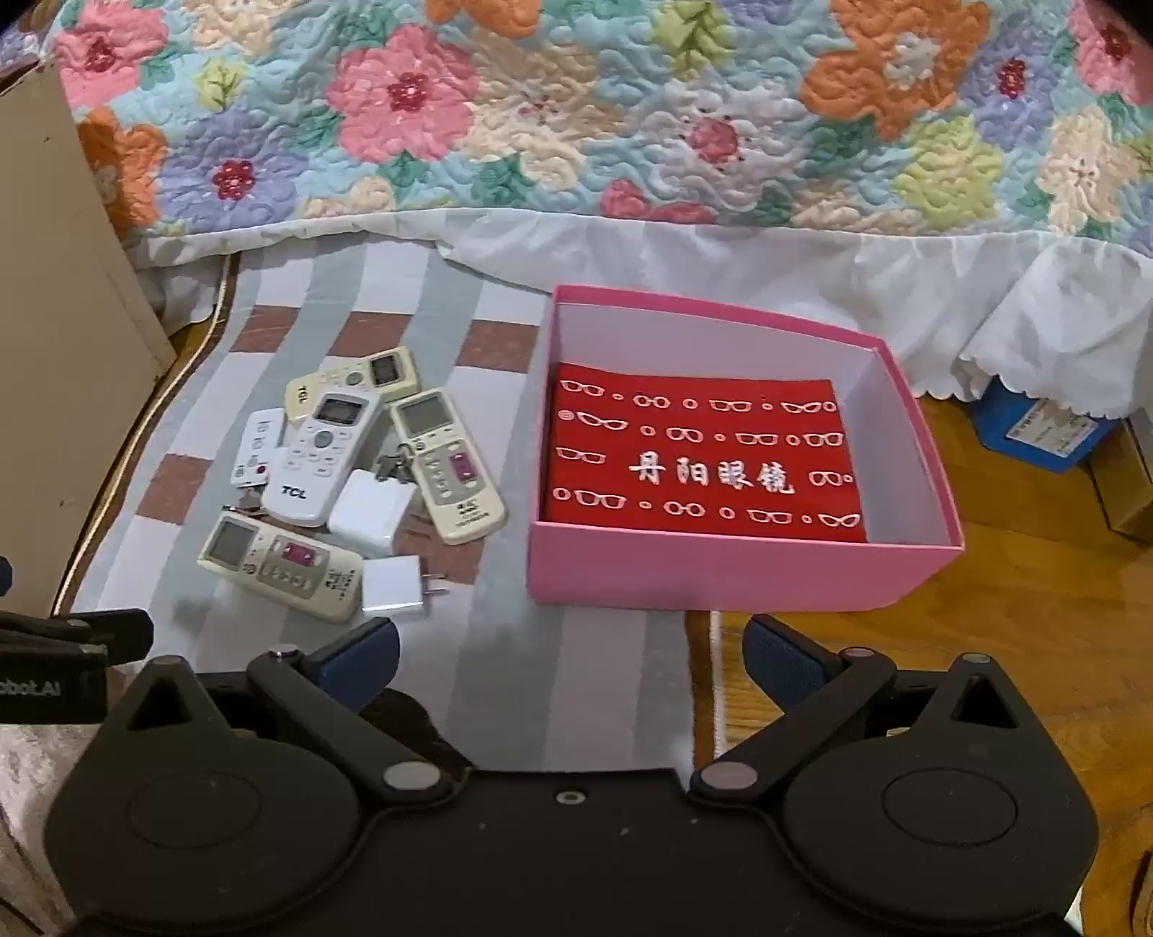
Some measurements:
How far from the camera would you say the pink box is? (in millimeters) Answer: 395mm
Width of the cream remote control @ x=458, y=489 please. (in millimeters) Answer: 50mm
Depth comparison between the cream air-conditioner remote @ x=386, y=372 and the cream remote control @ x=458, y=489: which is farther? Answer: the cream air-conditioner remote
